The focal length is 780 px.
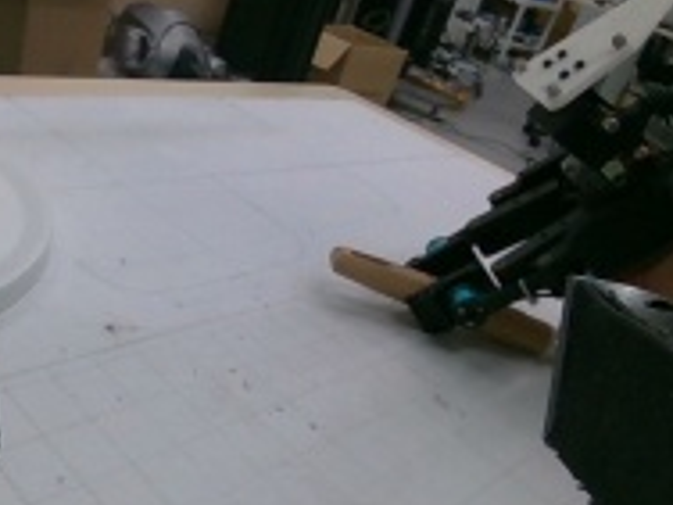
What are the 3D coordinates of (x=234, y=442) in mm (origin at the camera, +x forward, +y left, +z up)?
(275, 37, -68)

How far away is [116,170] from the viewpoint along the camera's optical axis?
45.1 cm

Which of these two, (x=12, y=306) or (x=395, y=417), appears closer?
(x=12, y=306)

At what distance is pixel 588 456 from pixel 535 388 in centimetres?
30.3

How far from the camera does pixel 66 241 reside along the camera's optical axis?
0.354m

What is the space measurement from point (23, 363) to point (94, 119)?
11.00 inches

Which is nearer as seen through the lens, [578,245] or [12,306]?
[12,306]

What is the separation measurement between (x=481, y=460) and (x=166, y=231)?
0.627ft

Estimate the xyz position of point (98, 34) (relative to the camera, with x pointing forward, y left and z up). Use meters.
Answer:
(2.290, 0.721, 0.663)

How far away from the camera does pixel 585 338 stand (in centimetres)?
10.2

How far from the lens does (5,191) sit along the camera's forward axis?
35.6 cm

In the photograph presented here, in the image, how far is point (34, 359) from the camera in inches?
10.69

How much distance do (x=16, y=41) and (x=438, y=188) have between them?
1.906 meters

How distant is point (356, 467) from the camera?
11.33 inches

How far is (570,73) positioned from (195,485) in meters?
0.234

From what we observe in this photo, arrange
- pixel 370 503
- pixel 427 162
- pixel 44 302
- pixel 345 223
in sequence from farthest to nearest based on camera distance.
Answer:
pixel 427 162, pixel 345 223, pixel 44 302, pixel 370 503

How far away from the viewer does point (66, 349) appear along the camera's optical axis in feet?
0.932

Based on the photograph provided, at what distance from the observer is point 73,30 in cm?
222.2

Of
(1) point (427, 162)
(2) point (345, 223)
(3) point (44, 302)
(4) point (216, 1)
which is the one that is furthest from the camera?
(4) point (216, 1)

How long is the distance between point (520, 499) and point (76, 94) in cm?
40.3

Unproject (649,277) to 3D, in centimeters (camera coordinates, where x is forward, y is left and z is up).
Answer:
(38.2, -13.9, -1.2)

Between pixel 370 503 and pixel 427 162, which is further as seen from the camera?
pixel 427 162

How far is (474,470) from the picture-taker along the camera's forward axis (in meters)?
0.314
